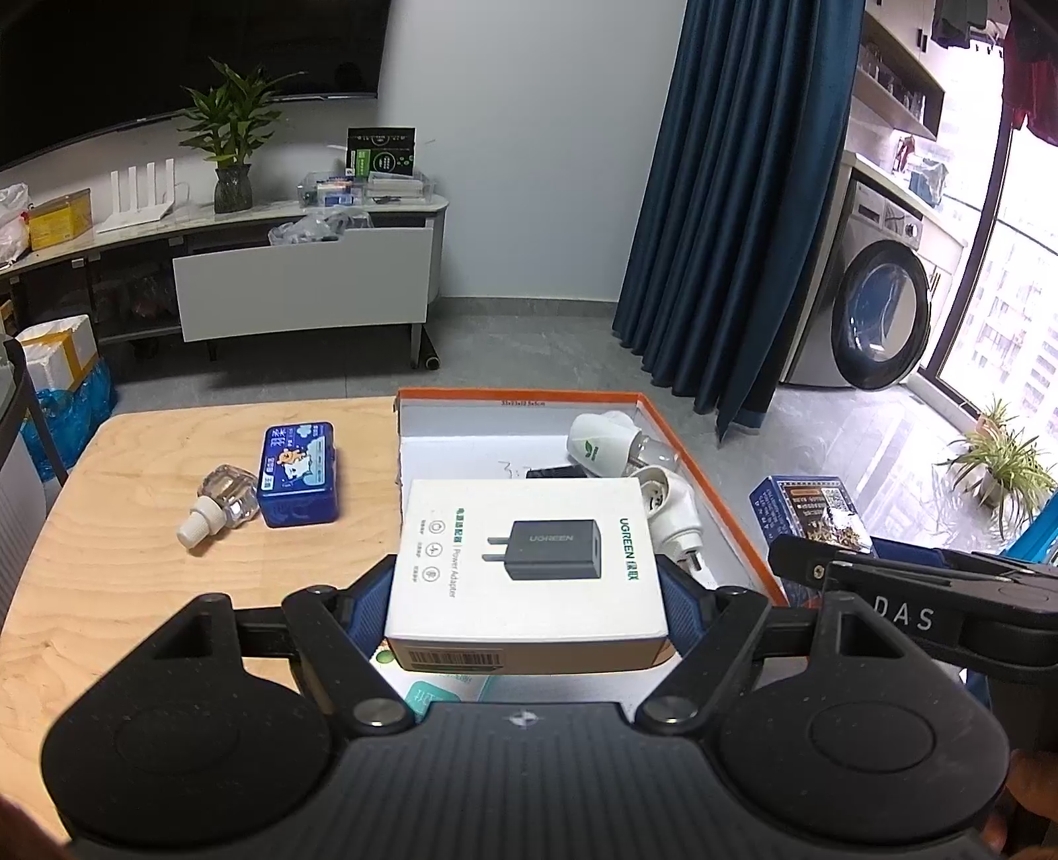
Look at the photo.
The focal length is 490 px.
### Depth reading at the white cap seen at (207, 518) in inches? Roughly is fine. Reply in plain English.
11 inches.

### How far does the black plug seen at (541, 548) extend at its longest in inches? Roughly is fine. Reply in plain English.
About 1 inch.

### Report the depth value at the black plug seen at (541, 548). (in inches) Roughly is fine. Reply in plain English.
Roughly 5 inches.

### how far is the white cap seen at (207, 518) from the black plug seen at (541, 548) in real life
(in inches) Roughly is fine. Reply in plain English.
It comes to 11 inches.

